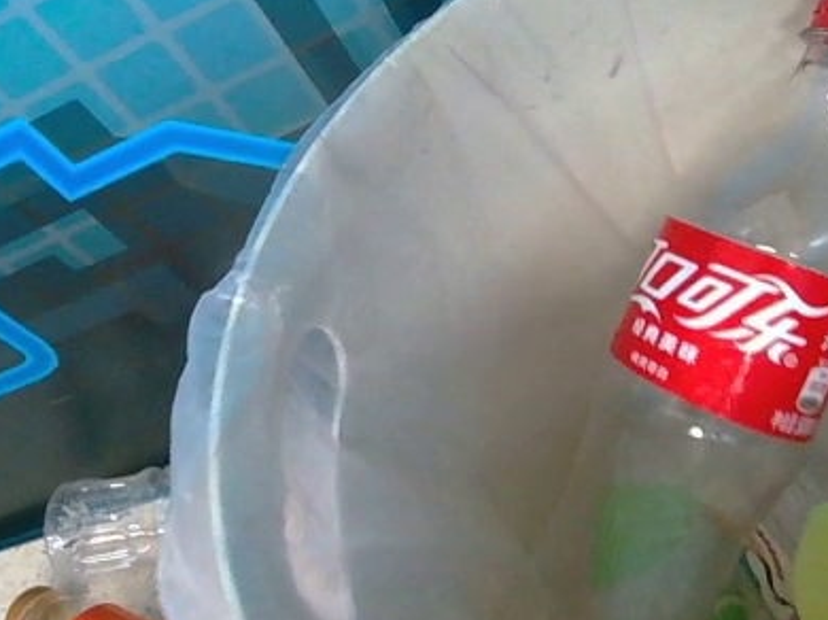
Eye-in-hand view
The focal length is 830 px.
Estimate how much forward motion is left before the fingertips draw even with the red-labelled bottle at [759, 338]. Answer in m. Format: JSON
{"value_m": 0.115}
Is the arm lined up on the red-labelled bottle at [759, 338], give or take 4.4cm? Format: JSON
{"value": false}
